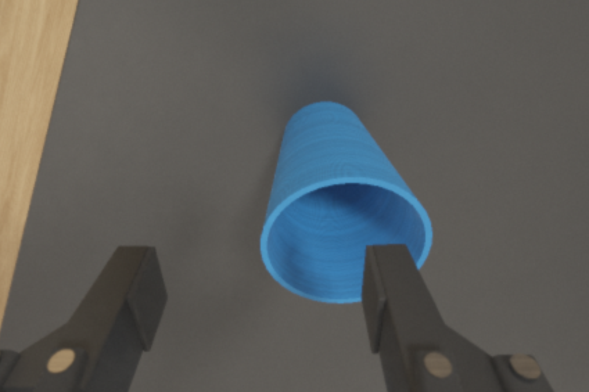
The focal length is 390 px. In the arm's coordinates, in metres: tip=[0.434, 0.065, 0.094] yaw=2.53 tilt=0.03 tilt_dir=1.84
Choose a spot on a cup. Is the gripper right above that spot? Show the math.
Cup: at (336, 215)
Where the gripper would land: (271, 70)
Gap right in the picture ≈ 0.039 m
Gap up in the picture ≈ -0.082 m
Picture right, in the arm's axes = (cos(yaw), sin(yaw)) = (cos(2.53), sin(2.53)) = (-0.819, 0.574)
Picture up, in the arm's axes = (-sin(yaw), cos(yaw)) = (-0.574, -0.819)
Move = gap right × picture right + gap up × picture up = 0.039 × (-0.819, 0.574) + (-0.082) × (-0.574, -0.819) = (0.015, 0.090) m
Goal = tip + move = (0.434, 0.065) + (0.015, 0.090) = (0.449, 0.155) m
Length of the move = √(0.015² + 0.090²) = 0.091 m
Lined up (within 0.02 m)? 0.091 ≥ 0.02, so no
